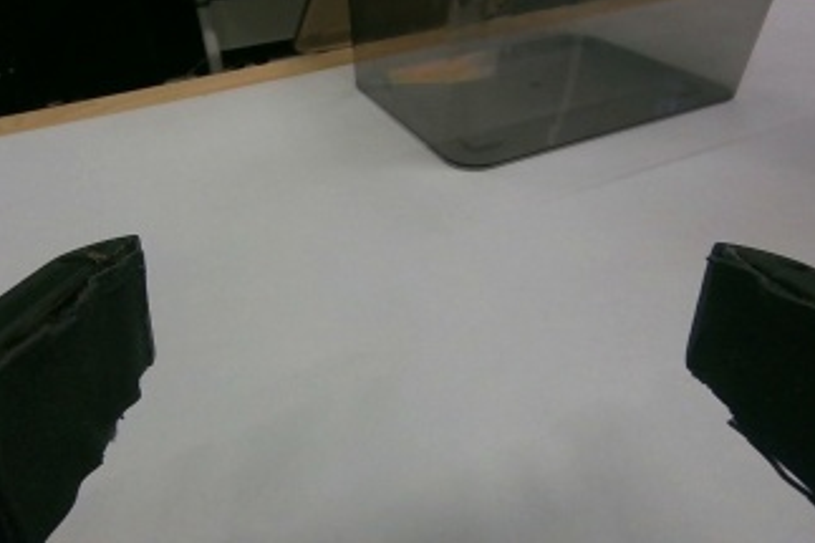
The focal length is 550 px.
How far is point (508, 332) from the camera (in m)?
0.208
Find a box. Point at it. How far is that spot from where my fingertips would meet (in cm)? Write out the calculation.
Where the fingertips would meet: pixel (418, 272), depth ≈ 11.2 cm
Box: pixel (543, 41), depth ≈ 27.2 cm
Forward = object depth - fingertip depth = 27.2 - 11.2 = 16.0 cm
Right of the fingertips ≈ 7.8 cm
Down from the fingertips ≈ -10.5 cm
Straight-line distance = √(forward² + right² + down²) = √(16.0² + 7.8² + (-10.5)²) = 20.7 cm
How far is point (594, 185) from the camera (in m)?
0.287
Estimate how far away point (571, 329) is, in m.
0.208
